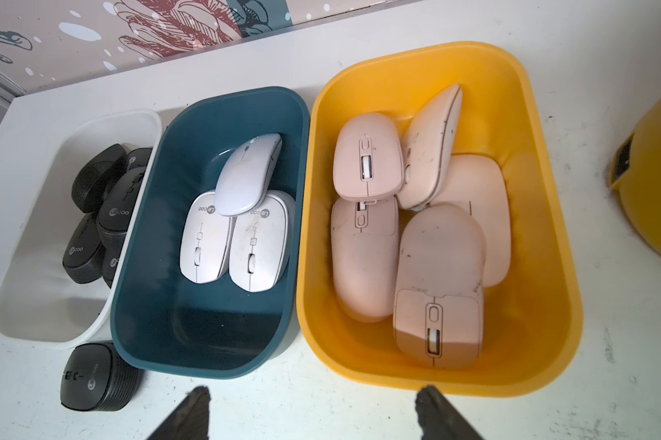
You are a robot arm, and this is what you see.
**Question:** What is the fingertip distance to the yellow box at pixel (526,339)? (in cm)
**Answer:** 16.8

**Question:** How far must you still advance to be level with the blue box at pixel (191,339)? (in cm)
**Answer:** 14.8

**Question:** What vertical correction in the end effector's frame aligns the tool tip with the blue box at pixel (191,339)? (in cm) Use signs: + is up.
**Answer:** -12.2

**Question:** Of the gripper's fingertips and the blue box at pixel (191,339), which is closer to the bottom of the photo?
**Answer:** the gripper's fingertips

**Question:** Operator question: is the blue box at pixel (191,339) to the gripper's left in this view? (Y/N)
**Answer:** Y

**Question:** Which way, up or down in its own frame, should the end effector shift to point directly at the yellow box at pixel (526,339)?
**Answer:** down

